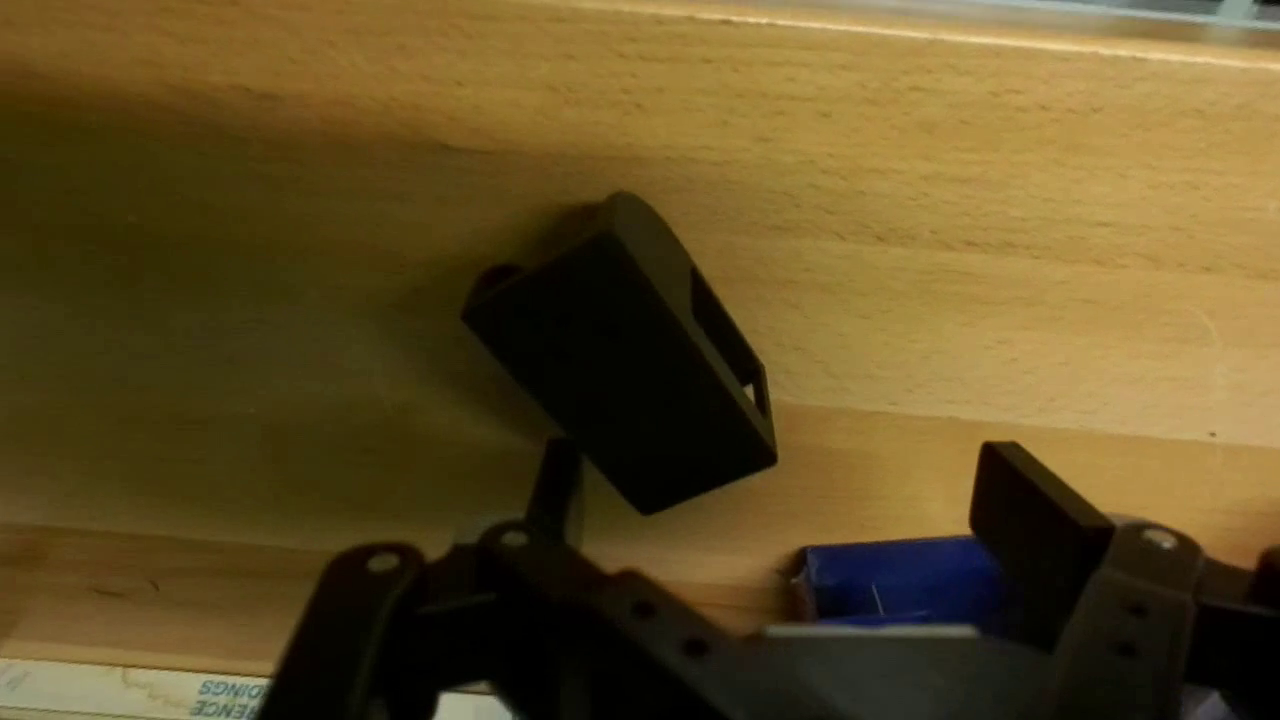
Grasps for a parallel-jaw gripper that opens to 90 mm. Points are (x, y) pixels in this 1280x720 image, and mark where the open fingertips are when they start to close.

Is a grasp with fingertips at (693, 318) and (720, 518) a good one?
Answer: No

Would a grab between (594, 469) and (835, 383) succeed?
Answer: Yes

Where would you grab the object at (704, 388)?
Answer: [[586, 458], [810, 327]]

